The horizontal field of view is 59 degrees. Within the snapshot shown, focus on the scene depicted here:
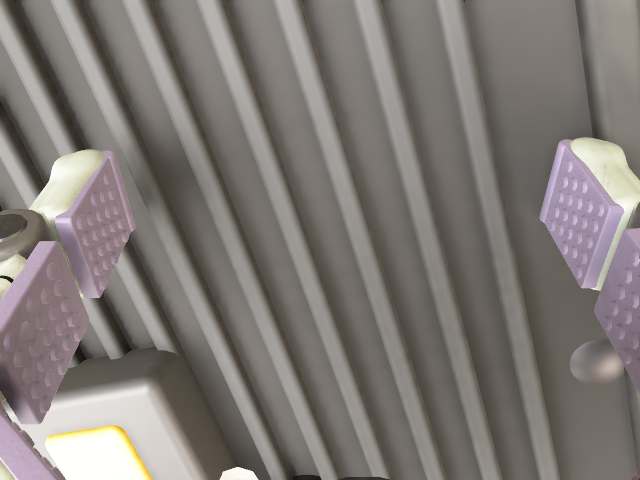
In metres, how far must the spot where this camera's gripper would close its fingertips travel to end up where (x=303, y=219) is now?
0.020

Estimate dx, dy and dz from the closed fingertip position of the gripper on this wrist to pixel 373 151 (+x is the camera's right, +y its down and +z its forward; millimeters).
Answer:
(10, -9, 6)

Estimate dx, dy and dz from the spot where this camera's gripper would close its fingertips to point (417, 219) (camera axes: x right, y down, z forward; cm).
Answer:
(2.1, 0.8, 0.5)

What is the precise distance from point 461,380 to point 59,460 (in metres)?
0.124

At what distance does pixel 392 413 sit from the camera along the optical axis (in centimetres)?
18.0

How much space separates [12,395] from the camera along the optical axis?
9.6cm

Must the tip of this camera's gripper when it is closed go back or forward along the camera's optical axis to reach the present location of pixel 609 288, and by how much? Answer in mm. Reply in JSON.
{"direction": "back", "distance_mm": 27}

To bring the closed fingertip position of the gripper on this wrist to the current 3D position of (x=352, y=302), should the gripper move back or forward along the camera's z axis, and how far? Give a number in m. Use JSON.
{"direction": "forward", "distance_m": 0.025}

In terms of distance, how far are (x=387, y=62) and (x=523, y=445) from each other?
0.125 meters

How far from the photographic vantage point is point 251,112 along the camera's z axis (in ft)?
0.456

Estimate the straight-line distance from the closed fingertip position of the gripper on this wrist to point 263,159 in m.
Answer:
0.020

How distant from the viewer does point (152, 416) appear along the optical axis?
165 millimetres

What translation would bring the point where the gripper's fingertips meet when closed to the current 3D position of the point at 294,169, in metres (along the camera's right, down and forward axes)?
(-0.011, -0.005, 0.011)

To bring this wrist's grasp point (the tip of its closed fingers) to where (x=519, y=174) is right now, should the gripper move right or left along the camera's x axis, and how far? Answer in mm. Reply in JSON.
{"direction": "right", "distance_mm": 46}

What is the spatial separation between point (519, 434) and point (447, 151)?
0.309 ft

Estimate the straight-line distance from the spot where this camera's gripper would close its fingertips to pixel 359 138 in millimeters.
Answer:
15

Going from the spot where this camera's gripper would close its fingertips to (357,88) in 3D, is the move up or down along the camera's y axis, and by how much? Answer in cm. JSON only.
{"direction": "up", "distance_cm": 2.4}

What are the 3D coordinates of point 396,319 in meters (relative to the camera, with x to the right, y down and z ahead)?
(0.021, 0.022, 0.160)

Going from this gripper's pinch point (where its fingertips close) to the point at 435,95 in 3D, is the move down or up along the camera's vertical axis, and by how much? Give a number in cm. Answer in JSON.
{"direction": "up", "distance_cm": 2.2}

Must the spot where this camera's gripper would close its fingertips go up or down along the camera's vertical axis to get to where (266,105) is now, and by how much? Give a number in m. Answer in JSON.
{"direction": "up", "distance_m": 0.021}
